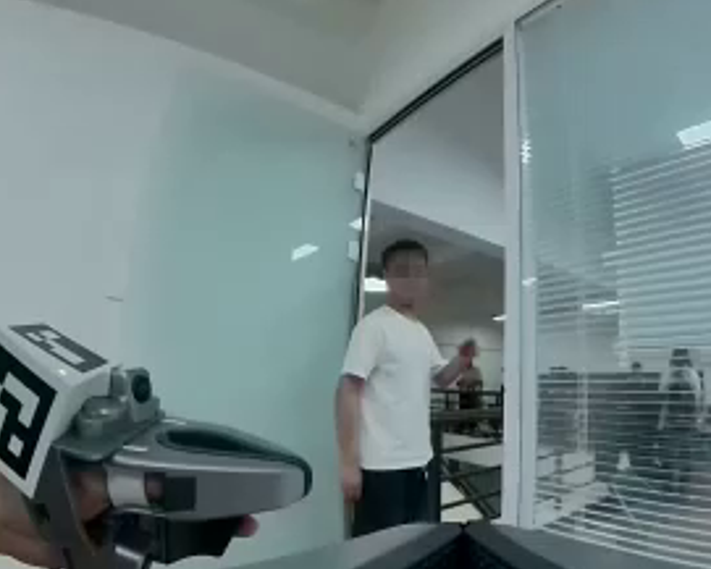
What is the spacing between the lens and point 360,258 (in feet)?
6.299

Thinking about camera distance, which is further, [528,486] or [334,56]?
[334,56]

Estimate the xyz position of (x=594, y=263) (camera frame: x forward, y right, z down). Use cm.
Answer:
(80.0, 54.0, -6.1)

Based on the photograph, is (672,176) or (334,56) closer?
(672,176)

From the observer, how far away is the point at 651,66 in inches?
28.72

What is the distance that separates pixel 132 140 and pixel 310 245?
2.801 ft

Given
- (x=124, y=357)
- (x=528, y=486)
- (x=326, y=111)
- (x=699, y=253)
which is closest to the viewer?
(x=699, y=253)

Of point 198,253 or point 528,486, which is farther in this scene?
point 198,253

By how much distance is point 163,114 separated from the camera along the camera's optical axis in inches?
63.83

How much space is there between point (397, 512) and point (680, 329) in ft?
4.560

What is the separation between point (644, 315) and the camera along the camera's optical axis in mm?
671

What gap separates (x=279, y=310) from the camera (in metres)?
1.724

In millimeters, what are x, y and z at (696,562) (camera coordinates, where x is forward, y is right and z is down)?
(443, 608, 522)

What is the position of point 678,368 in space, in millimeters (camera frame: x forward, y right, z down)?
(586, 617, 153)

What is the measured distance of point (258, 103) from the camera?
179.8 cm

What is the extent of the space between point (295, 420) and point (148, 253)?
889 millimetres

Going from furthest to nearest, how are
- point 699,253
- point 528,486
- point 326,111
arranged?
1. point 326,111
2. point 528,486
3. point 699,253

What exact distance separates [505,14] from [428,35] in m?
0.479

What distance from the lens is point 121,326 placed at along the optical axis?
145.9cm

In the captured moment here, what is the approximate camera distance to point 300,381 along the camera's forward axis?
1717 mm

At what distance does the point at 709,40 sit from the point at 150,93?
191.3 centimetres

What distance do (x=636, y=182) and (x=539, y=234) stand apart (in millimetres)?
286

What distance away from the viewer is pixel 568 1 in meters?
1.002
